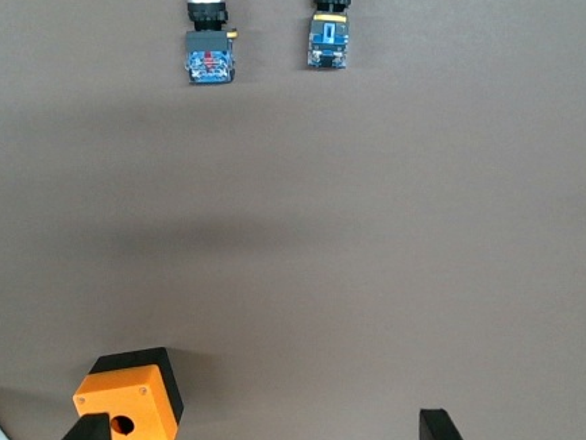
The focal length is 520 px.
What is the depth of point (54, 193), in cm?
46.6
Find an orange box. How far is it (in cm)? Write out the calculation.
Pixel: (130, 386)
Opposite edges: (78, 413), (179, 398)
Size in pixels = sqrt((179 - 78)**2 + (413 - 398)**2) = 102 px
Real size ~ 9.4 cm
Distance from the camera = focal length * real size / size in pixels = 520 * 9.4 / 102 = 47.9 cm
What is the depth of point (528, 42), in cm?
42.3
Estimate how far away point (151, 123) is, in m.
0.45
